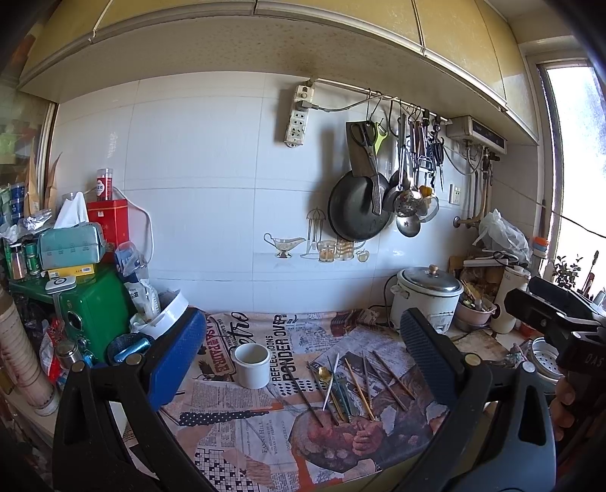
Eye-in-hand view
camera range to the worktop at pixel (x=481, y=337): 63.7 cm
pixel (x=166, y=413) ↔ the worktop at pixel (x=481, y=337) distance: 102.1 cm
3D dist pixel (x=274, y=131) to pixel (x=343, y=163): 24.0 cm
far object pixel (x=161, y=108) vs pixel (x=166, y=413): pixel (x=161, y=108)
pixel (x=372, y=305) ↔ pixel (x=317, y=89) distance: 80.3 cm
depth to pixel (x=372, y=305): 86.6 cm
range to pixel (x=239, y=337): 69.0 cm
depth reading for pixel (x=343, y=163): 71.2 cm
